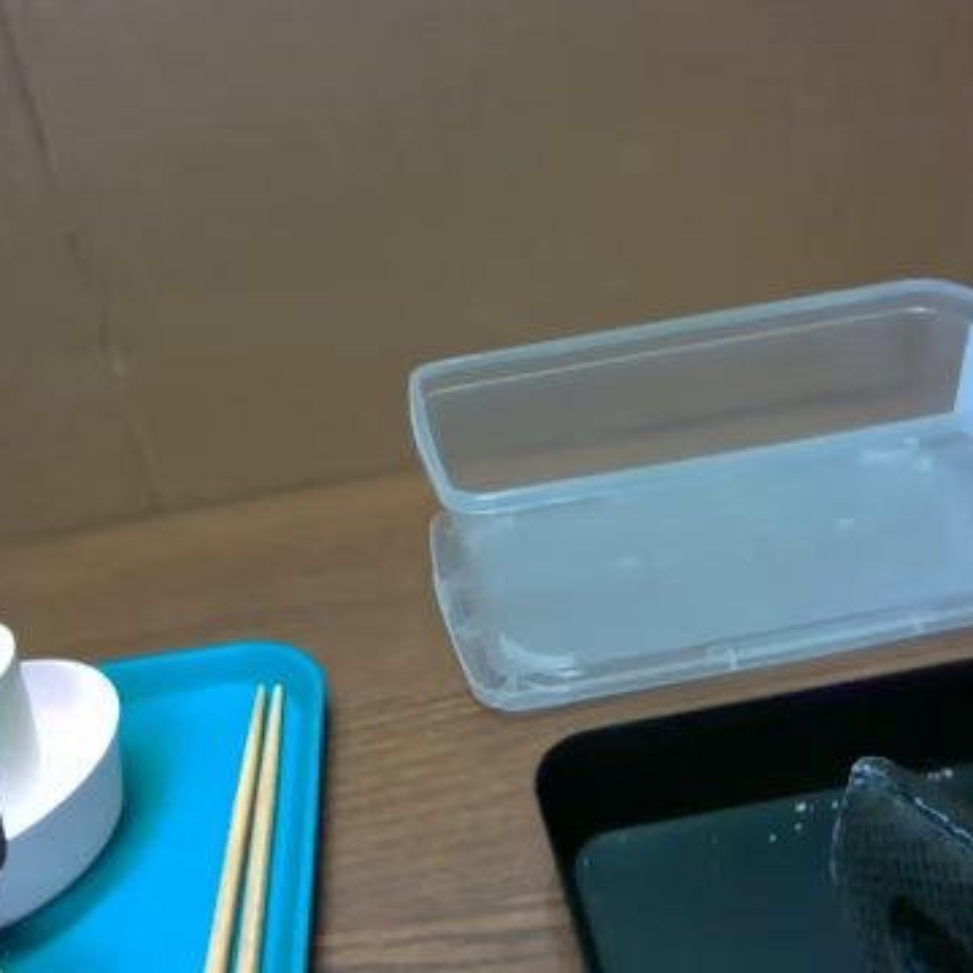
Which way is the teal tray at (131, 917) from the fingertips, left or right, and how far? No need to be exact. -> 103 mm to the left
Gripper-frame vertical error to the teal tray at (131, 917)? No need to be exact. -> 203 mm down
